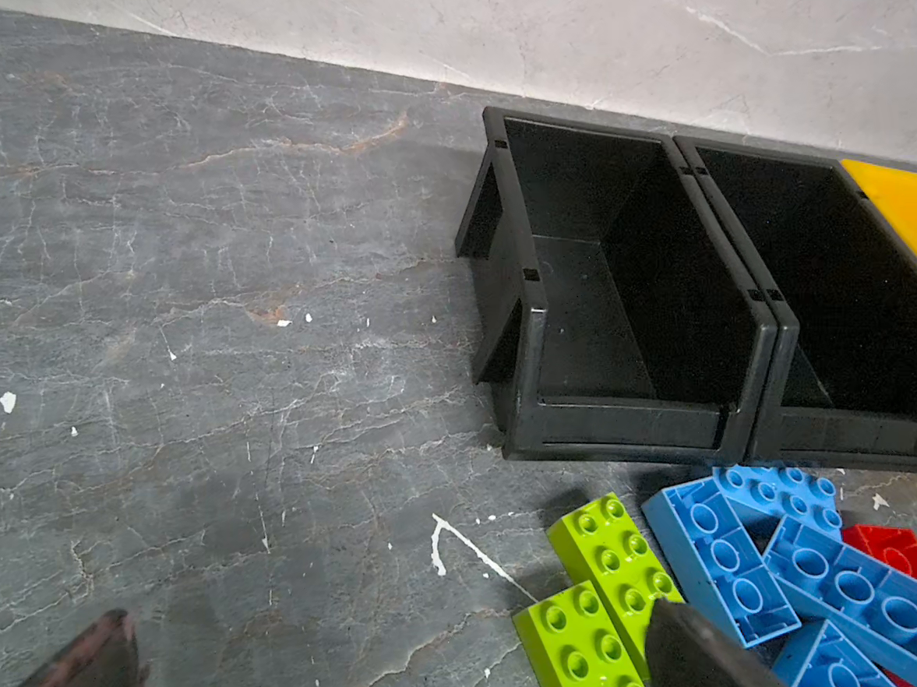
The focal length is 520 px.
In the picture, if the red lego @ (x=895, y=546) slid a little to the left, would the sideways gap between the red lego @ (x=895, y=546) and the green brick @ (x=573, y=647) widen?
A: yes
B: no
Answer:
B
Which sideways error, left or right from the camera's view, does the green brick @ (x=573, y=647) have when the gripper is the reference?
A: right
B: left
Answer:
A
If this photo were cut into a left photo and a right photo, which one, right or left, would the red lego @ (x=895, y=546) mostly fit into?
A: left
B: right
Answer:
B
